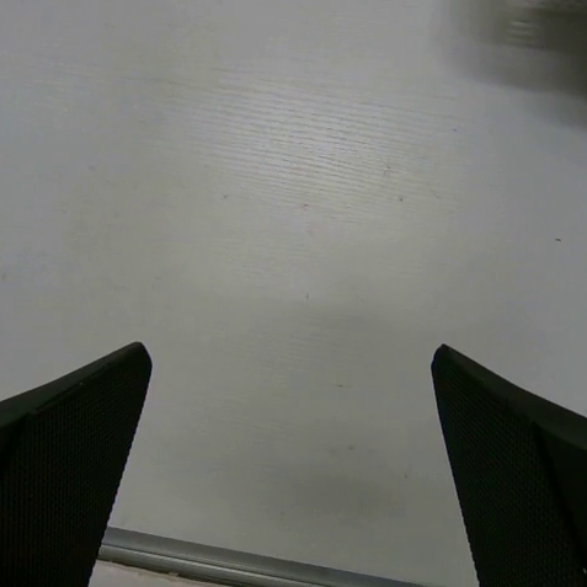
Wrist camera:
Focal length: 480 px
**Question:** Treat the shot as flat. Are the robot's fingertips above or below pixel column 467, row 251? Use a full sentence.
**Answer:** The robot's fingertips appear below pixel column 467, row 251 in the shot.

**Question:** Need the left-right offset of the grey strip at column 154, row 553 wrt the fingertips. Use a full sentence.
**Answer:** The side offset from the fingertips to the grey strip at column 154, row 553 works out to 0.129 meters left.

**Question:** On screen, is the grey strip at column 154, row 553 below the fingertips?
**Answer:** Yes.

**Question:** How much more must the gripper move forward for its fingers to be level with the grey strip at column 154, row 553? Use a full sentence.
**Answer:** Only counting the approach direction, the grey strip at column 154, row 553 is forward of the fingertip plane by 0.009 meters.

